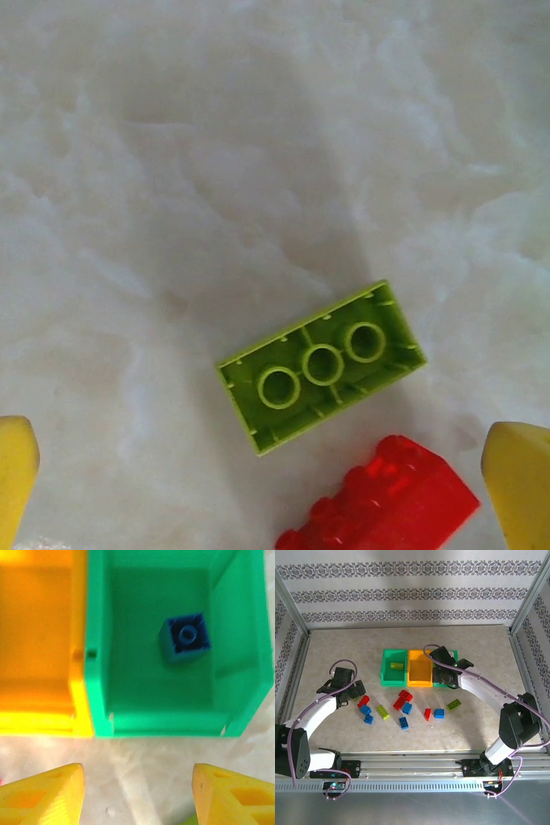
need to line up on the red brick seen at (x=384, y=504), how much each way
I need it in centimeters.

Jog 3.9 cm right and 5.2 cm down.

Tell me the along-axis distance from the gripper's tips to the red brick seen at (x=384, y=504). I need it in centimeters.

Looks like 2.5 cm.

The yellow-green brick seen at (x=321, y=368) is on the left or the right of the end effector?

Right.

